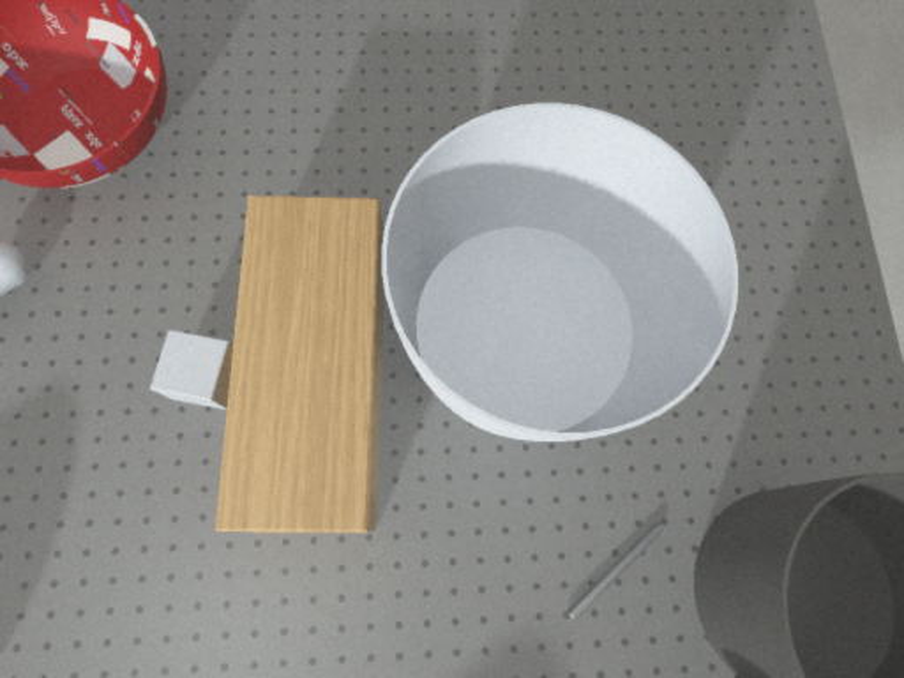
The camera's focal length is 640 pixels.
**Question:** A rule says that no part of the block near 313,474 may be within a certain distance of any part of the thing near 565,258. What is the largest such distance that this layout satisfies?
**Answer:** 0.3 in

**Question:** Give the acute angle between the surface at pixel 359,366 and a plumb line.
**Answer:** 90°

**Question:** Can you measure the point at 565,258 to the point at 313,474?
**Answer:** 6.3 in

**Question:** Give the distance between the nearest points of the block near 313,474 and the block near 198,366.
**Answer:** 0.3 in

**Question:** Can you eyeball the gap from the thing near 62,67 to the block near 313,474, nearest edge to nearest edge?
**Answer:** 2.7 in

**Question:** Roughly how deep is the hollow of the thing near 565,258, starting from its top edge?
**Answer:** 3.3 in

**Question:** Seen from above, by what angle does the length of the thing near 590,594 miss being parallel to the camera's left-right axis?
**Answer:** 41°

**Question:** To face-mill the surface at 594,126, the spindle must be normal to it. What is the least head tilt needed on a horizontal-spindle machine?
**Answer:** 3°

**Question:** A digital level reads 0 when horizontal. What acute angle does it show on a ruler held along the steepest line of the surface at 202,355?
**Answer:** 0°

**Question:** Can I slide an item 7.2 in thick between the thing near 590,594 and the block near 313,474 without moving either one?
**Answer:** no

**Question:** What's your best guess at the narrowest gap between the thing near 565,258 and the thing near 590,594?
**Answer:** 2.0 in

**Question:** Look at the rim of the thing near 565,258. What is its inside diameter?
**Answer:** 4.8 in

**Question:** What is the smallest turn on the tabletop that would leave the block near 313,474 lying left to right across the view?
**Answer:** 90°

